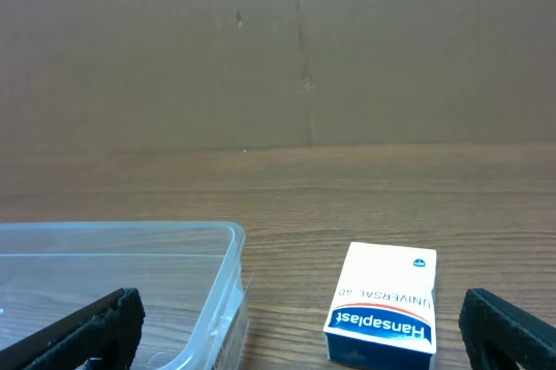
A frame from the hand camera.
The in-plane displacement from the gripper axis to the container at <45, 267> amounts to 24 centimeters to the left and 13 centimeters down.
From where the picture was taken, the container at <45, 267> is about 32 centimeters away.
